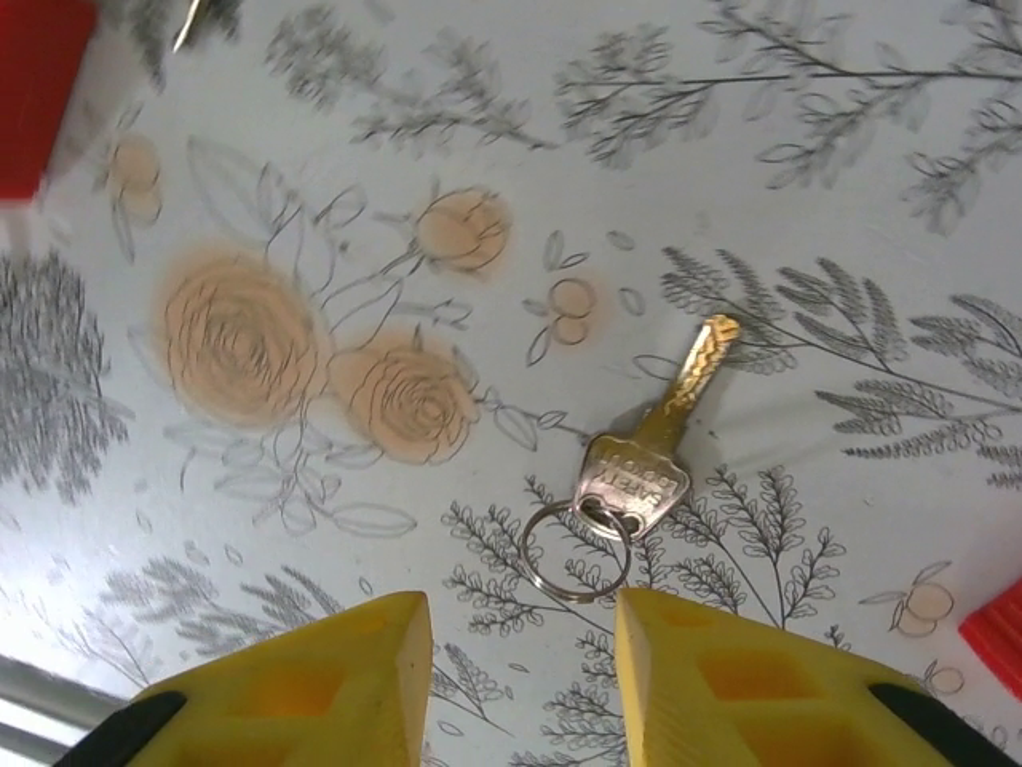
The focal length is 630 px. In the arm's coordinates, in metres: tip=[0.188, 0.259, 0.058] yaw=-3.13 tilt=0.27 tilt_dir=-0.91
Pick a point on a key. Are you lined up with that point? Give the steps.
Key: pixel (663, 433)
Where the gripper would land: (554, 501)
Offset right in the picture ≈ 0.022 m
Offset up in the picture ≈ 0.017 m
Picture right, in the arm's axes = (cos(yaw), sin(yaw)) = (cos(-3.13), sin(-3.13)) = (-1.000, -0.012)
Picture up, in the arm's axes = (-sin(yaw), cos(yaw)) = (0.012, -1.000)
Move = offset right * picture right + offset up * picture up = 0.022 * (-1.000, -0.012) + 0.017 * (0.012, -1.000) = (-0.022, -0.017) m
Target = tip + move = (0.188, 0.259) + (-0.022, -0.017) = (0.166, 0.242) m
Length of the move = sqrt((-0.022)^2 + (-0.017)^2) = 0.028 m
Lined up (within 0.02 m)? 0.028 >= 0.02, so no
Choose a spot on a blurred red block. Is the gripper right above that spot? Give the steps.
Blurred red block: pixel (32, 82)
Where the gripper would land: (554, 501)
Offset right in the picture ≈ -0.101 m
Offset up in the picture ≈ 0.087 m
Picture right, in the arm's axes = (cos(yaw), sin(yaw)) = (cos(-3.13), sin(-3.13)) = (-1.000, -0.012)
Picture up, in the arm's axes = (-sin(yaw), cos(yaw)) = (0.012, -1.000)
Move = offset right * picture right + offset up * picture up = -0.101 * (-1.000, -0.012) + 0.087 * (0.012, -1.000) = (0.102, -0.086) m
Target = tip + move = (0.188, 0.259) + (0.102, -0.086) = (0.290, 0.173) m
Length of the move = sqrt(0.102^2 + (-0.086)^2) = 0.133 m
Lined up (within 0.02 m)? 0.133 >= 0.02, so no
